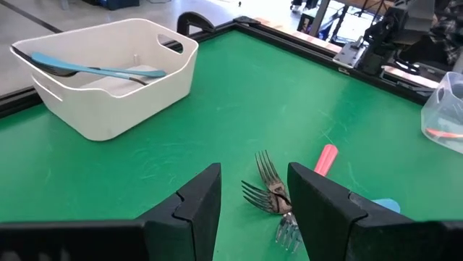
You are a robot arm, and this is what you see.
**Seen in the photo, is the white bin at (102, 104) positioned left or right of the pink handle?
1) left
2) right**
1)

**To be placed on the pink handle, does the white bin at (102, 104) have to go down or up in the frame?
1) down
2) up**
1)

